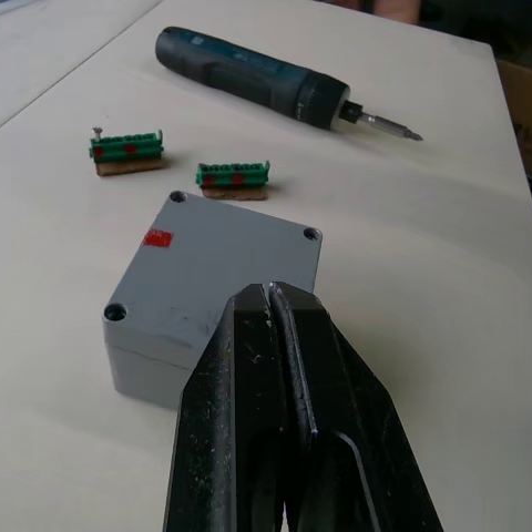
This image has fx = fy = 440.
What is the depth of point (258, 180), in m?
0.28
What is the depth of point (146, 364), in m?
0.16
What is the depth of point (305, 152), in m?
0.33
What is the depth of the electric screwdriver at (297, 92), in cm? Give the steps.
Real size ≈ 22.9 cm
Edge pixels: (156, 42), (420, 136)
Size in the image = √((420 - 156)² + (136 - 42)²) = 280 px
Depth = focal length · real size / size in the image = 440 · 22.9 / 280 = 36.0 cm
